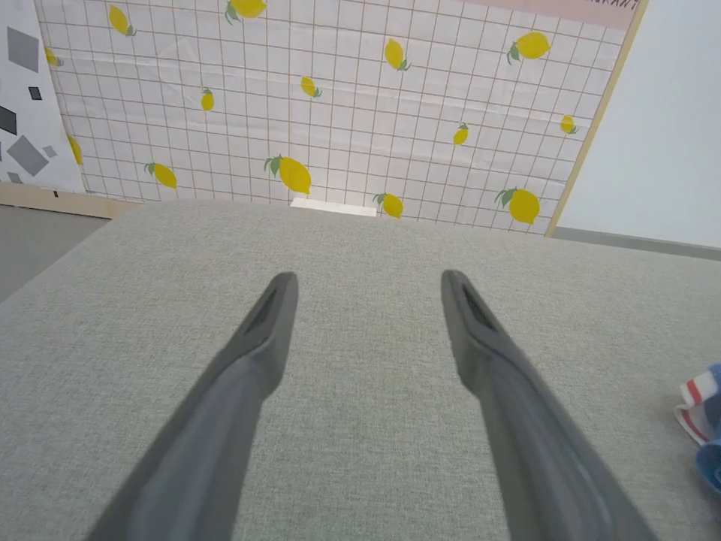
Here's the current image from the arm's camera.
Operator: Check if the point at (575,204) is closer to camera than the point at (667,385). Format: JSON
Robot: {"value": false}
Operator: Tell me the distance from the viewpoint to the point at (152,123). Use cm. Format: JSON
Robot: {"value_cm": 83.1}
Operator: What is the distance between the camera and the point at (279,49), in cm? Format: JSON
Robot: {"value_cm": 73.3}
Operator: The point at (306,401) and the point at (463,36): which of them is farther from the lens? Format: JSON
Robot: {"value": "point at (463,36)"}
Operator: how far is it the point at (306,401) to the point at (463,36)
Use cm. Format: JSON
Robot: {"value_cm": 75.8}
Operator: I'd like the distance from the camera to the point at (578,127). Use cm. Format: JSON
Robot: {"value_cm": 78.5}
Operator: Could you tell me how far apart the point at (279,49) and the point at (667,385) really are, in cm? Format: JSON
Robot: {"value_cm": 80.8}
